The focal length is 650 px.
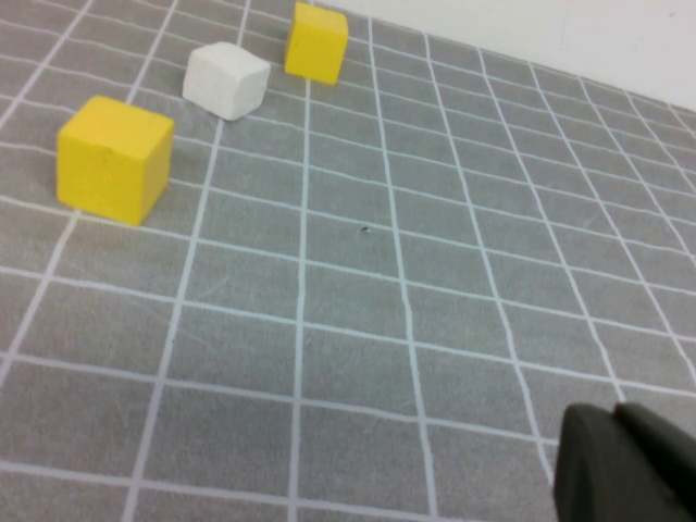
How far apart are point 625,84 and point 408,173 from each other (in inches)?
10.88

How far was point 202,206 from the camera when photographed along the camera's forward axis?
0.282m

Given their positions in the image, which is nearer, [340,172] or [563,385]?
[563,385]

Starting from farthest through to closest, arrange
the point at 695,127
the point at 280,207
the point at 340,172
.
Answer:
1. the point at 695,127
2. the point at 340,172
3. the point at 280,207

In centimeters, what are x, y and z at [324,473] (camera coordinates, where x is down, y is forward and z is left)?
(6.5, 21.0, 0.5)

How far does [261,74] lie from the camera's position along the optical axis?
0.333m

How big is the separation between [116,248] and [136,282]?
0.060ft

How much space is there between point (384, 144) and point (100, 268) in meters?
0.181

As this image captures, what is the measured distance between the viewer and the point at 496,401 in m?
0.254

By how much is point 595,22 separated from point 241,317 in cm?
39.1

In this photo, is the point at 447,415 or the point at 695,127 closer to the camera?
the point at 447,415

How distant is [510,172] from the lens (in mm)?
385

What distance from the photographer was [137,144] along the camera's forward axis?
245 mm

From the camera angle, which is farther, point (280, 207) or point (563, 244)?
point (563, 244)

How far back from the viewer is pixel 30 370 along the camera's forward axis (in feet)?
0.668

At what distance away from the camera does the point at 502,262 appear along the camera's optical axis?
1.049 ft

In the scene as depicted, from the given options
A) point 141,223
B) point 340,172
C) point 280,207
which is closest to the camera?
point 141,223

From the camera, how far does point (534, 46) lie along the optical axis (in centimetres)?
50.1

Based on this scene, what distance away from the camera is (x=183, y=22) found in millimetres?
392

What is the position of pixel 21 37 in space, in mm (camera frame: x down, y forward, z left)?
(-116, 329, 159)

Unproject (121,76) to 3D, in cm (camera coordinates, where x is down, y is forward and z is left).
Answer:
(-9.7, 33.2, 11.0)

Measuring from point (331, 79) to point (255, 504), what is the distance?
26.8cm

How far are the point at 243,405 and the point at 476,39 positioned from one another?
378 mm
